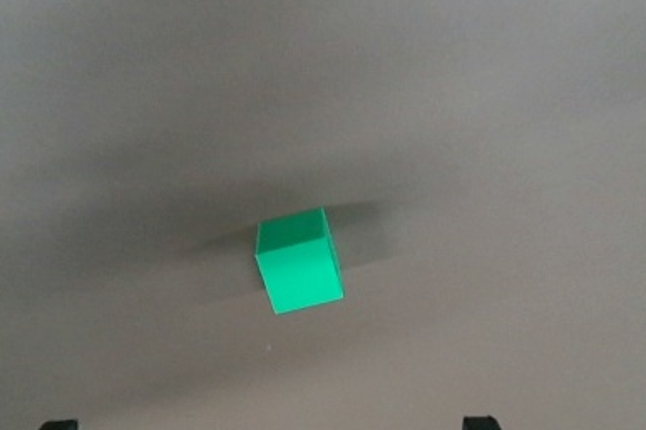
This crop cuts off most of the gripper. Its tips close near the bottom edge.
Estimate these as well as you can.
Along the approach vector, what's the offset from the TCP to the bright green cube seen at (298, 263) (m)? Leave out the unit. 0.146
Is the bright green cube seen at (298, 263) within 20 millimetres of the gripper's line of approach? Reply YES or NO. YES
